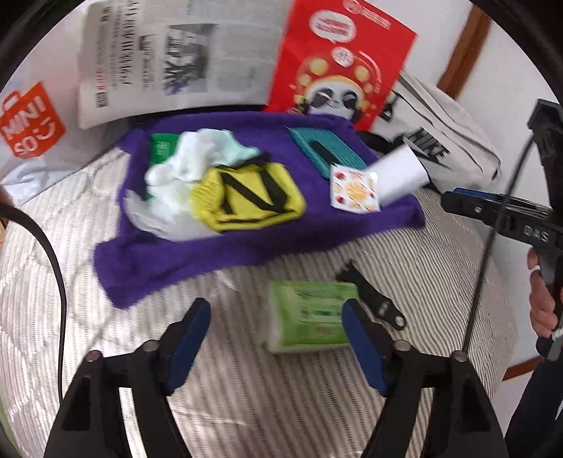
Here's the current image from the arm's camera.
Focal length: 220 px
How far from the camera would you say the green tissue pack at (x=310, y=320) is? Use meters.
around 0.138 meters
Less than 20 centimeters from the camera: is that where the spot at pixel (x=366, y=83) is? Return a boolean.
false
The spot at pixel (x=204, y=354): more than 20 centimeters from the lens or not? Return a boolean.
false
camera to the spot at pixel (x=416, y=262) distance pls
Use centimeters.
around 24.7 centimeters
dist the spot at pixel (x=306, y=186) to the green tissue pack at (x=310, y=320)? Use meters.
around 0.169 meters
